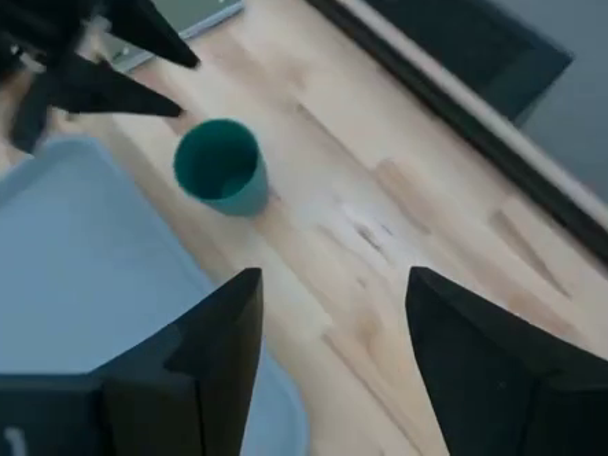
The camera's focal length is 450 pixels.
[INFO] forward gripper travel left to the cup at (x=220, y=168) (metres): 0.369
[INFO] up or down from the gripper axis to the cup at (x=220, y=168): down
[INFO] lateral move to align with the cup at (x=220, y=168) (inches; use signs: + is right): -3.5
